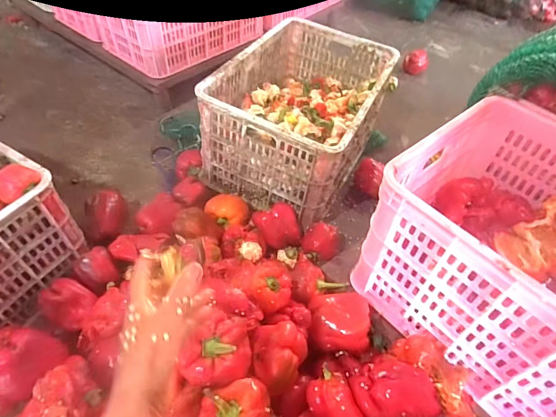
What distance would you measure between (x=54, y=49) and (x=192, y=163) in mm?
1054

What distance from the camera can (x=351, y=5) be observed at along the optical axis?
1.766 metres

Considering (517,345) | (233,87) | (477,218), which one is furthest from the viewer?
(233,87)

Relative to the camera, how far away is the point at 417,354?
602 millimetres

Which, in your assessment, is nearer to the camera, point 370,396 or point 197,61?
point 370,396

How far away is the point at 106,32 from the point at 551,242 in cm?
136.9

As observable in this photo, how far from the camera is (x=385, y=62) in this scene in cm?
106.1

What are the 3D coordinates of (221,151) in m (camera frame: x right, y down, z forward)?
(-0.136, -0.136, 0.906)

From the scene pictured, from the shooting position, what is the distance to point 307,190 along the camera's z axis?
2.777ft

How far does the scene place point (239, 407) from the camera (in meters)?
0.507

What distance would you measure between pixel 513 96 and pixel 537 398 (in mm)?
497

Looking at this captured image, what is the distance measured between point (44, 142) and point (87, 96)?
26.6 cm

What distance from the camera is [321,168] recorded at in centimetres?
79.7

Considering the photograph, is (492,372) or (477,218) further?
(477,218)

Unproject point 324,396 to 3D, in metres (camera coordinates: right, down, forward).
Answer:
(0.064, 0.260, 0.522)

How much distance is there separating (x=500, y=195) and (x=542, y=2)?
5.197 feet

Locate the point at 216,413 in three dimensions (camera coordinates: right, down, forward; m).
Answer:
(-0.082, 0.273, 0.504)

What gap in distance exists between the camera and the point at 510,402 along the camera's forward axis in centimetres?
55.3

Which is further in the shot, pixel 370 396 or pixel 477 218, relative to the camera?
pixel 477 218

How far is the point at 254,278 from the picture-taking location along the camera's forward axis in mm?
665

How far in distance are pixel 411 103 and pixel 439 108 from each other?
0.311 feet

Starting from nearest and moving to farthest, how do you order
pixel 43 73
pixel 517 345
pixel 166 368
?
1. pixel 166 368
2. pixel 517 345
3. pixel 43 73

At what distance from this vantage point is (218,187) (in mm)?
982
